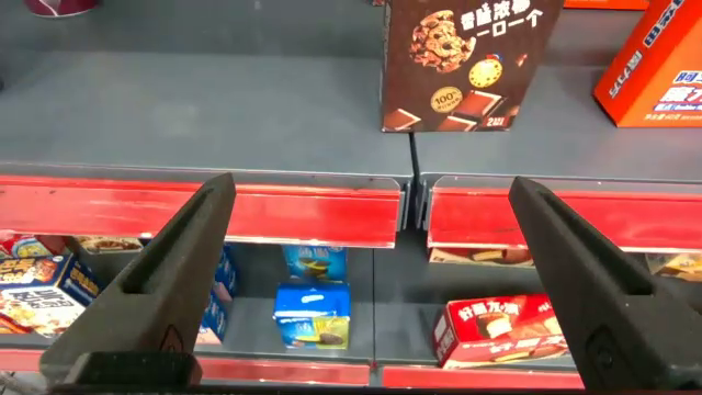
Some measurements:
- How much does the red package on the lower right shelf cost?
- I can't tell its price from this photo.
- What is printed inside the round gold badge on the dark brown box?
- 100%
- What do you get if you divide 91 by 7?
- Dividing 91 by 7 gives 13.
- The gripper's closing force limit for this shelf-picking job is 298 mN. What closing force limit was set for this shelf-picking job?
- 298 mN
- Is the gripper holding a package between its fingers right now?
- No, there is nothing held between the gripper's fingers.
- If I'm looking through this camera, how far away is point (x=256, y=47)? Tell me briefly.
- 0.320m from the camera.
